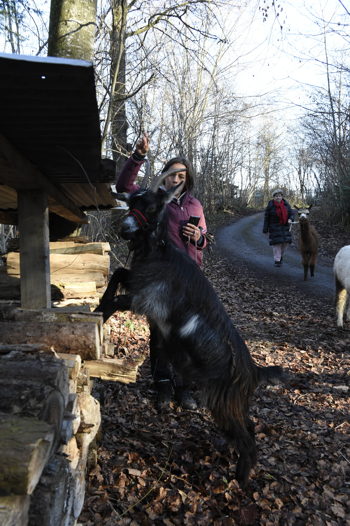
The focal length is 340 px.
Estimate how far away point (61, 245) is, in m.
5.121
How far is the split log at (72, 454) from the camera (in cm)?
213.9
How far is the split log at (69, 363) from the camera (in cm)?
225.0
